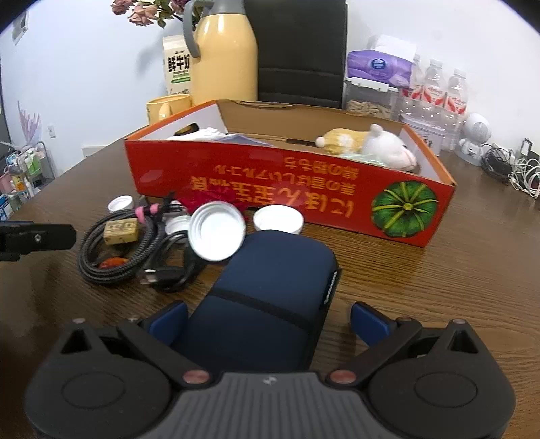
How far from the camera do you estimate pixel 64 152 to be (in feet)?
3.43

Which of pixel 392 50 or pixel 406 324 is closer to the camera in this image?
pixel 406 324

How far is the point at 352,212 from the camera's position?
20.8 centimetres

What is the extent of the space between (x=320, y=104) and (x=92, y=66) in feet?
3.30

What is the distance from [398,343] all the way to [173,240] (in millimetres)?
172

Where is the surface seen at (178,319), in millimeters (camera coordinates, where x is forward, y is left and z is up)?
(115, 46, -38)

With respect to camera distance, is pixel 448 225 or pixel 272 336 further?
pixel 448 225

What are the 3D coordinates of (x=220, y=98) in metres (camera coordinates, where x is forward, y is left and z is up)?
(0.415, 0.097, 0.278)

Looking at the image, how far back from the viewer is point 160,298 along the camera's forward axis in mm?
165

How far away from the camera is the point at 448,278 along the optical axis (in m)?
0.18

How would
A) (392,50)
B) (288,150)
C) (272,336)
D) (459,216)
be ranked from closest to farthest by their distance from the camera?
(272,336)
(288,150)
(459,216)
(392,50)

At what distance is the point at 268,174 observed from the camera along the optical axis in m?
0.20

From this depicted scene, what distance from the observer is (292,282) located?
0.13m

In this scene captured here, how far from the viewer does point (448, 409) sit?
36mm

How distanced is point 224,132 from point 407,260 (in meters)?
0.37

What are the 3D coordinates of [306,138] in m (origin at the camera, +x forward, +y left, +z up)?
(0.392, -0.059, 0.176)

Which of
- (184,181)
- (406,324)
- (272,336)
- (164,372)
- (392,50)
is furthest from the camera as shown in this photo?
(392,50)

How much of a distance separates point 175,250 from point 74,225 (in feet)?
0.51

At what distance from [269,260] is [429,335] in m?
0.10

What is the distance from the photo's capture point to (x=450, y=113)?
1.393 feet

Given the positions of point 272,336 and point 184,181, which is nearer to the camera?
point 272,336

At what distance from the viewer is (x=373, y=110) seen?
434mm

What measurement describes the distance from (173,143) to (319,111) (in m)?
0.25
